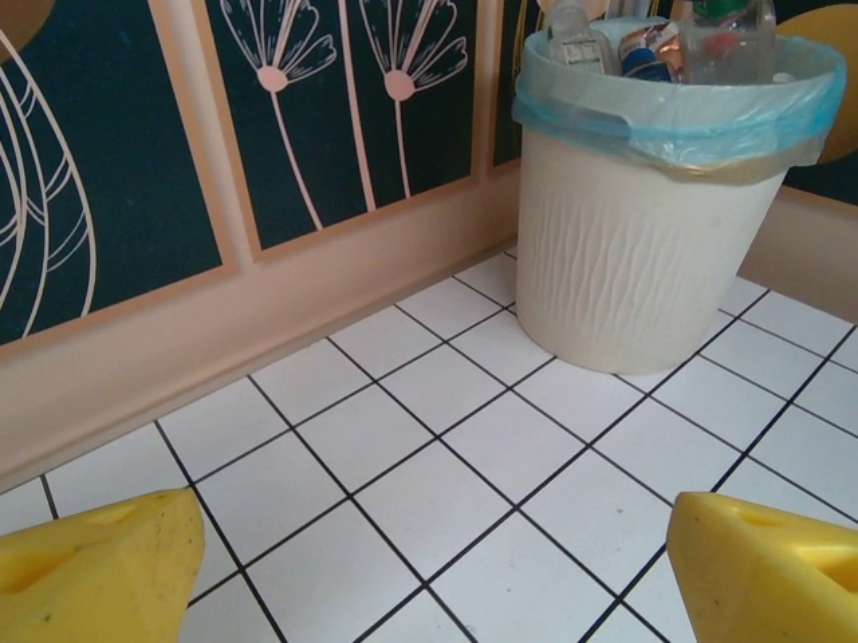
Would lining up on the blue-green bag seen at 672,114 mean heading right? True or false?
True
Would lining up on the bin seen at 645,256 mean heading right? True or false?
True
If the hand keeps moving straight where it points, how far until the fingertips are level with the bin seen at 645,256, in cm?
36.9 centimetres
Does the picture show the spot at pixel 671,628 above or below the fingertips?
Below
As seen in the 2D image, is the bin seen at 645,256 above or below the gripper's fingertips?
Above
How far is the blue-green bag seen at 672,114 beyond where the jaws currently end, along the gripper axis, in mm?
328 millimetres
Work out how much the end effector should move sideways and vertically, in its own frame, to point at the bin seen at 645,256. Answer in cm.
Right: 18.6 centimetres; down: 7.8 centimetres
